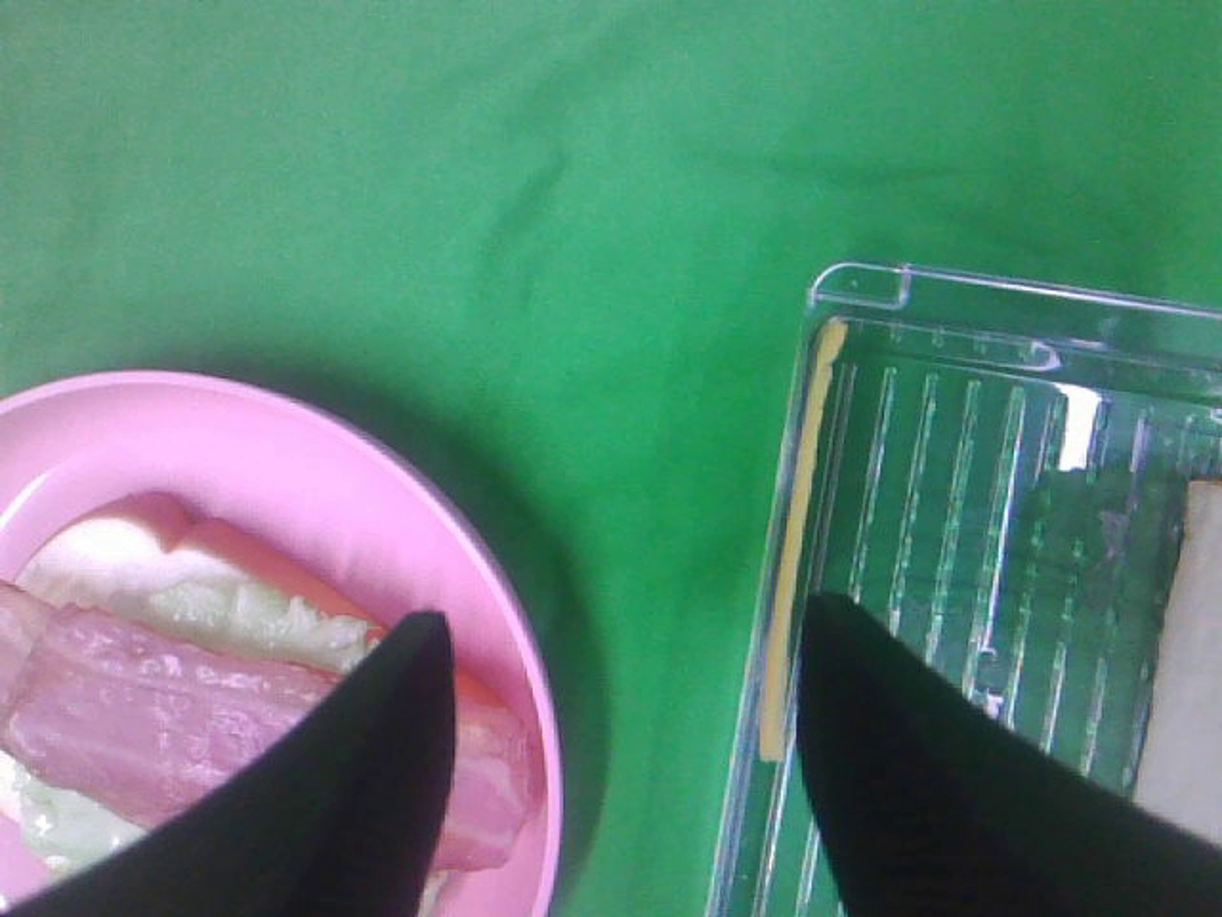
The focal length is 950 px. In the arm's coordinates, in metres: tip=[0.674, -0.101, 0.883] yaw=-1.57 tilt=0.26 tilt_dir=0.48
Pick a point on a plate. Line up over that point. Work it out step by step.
Plate: pixel (256, 459)
Where the gripper would land: (662, 468)
Gap right in the image ≈ -0.112 m
Gap up in the image ≈ 0.001 m
Image right, in the arm's axes = (cos(yaw), sin(yaw)) = (cos(-1.57), sin(-1.57)) = (0.001, -1.000)
Image up, in the arm's axes = (-sin(yaw), cos(yaw)) = (1.000, 0.001)
Move = gap right × image right + gap up × image up = -0.112 × (0.001, -1.000) + 0.001 × (1.000, 0.001) = (0.001, 0.112) m
New position = tip + move = (0.674, -0.101) + (0.001, 0.112) = (0.675, 0.011) m
Distance to move = √(0.001² + 0.112²) = 0.112 m
Lined up before the move (within 0.02 m)? 0.112 ≥ 0.02, so no
